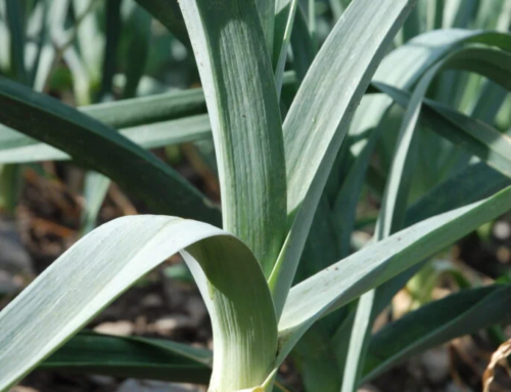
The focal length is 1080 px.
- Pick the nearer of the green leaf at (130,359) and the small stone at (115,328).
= green leaf
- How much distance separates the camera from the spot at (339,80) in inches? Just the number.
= 23.8
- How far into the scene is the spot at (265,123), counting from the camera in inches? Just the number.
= 22.6
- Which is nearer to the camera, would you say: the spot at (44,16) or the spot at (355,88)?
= spot at (355,88)
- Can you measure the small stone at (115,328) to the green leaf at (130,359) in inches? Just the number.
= 10.4
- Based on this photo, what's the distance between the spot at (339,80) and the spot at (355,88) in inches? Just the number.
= 0.4
